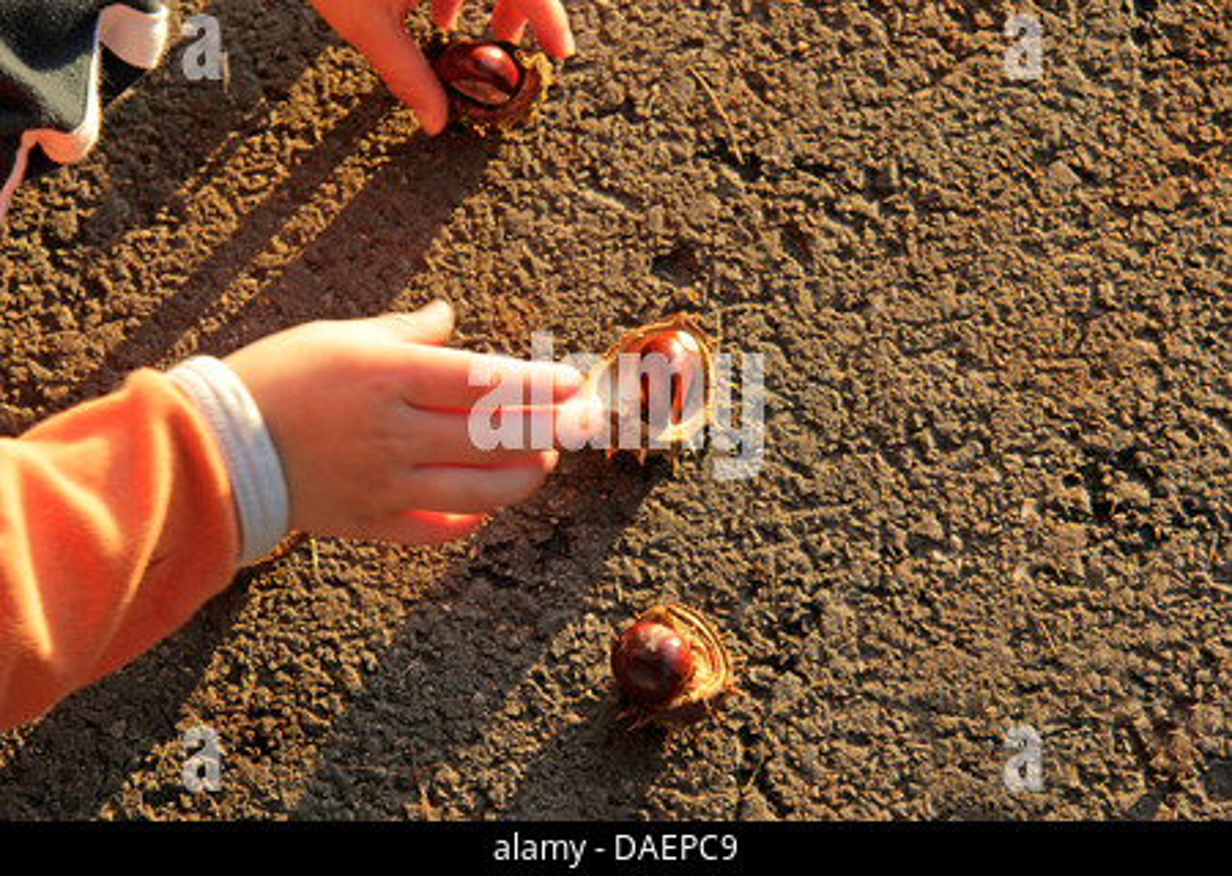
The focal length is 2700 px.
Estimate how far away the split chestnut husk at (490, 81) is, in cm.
102.7
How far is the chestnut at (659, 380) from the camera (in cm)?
100.3
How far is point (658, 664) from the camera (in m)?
0.977
